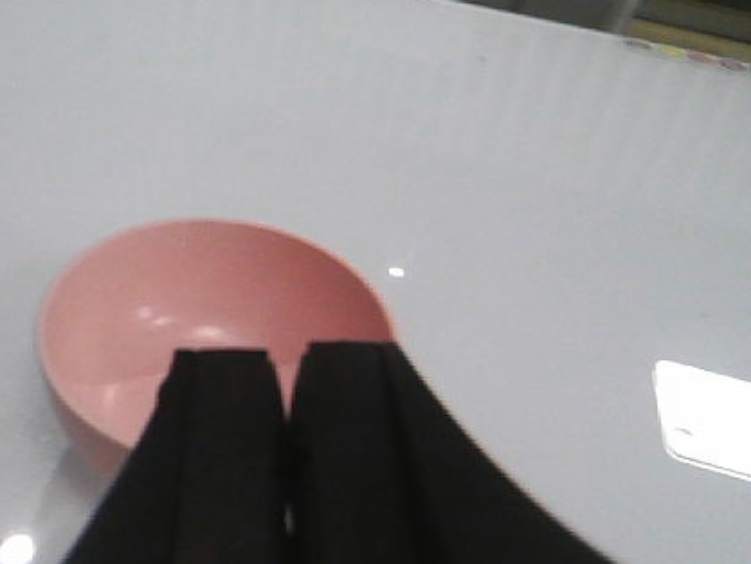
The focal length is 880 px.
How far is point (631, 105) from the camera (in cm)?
70.7
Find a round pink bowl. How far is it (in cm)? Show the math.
Pixel: (157, 291)
Endpoints: (42, 360), (357, 277)
Apparent size = √((357 - 42)² + (360 - 277)²) = 326 px
Real size ≈ 13.2 cm
Distance = focal length × real size / apparent size = 880 × 13.2 / 326 = 35.6 cm
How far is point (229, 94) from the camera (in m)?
0.625
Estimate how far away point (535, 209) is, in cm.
55.0
